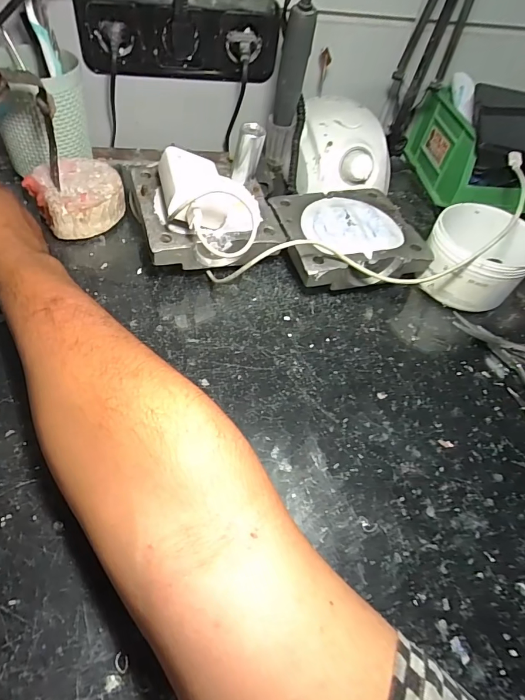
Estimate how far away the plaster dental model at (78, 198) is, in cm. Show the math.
Edges: (22, 185), (123, 185)
Real span ≈ 10.5 cm
Span in pixels = 123 - 22 = 101 px
Focal length ≈ 410 px
Depth = focal length * real span / span in pixels = 410 * 10.5 / 101 = 42.6 cm
